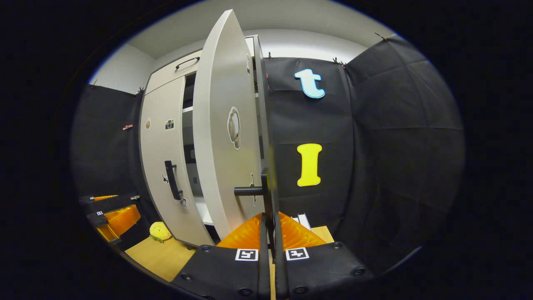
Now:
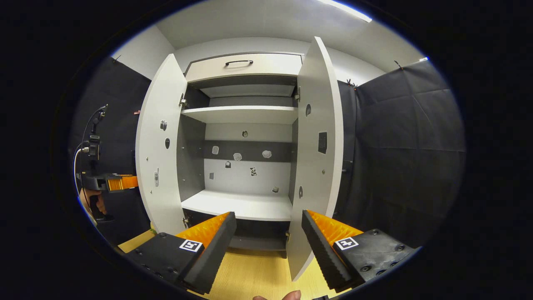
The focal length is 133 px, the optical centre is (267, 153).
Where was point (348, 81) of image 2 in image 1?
[334, 60]
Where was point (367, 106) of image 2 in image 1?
[360, 83]
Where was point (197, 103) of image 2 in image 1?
hidden
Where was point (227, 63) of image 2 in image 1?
[177, 66]
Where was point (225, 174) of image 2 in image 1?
hidden
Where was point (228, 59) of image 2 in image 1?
[179, 61]
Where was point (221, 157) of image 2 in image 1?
hidden
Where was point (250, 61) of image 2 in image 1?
[197, 58]
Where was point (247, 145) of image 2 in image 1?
hidden
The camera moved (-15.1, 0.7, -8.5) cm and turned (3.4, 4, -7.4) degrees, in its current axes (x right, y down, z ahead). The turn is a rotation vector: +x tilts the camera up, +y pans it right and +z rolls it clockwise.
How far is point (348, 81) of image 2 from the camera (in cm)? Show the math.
Same point in image 1: (334, 60)
Lens distortion: too large to triangulate
Depth by eye ≈ 90.5 cm
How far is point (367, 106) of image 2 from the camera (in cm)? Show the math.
Same point in image 1: (360, 83)
Lens distortion: too large to triangulate
Depth by eye ≈ 75.9 cm
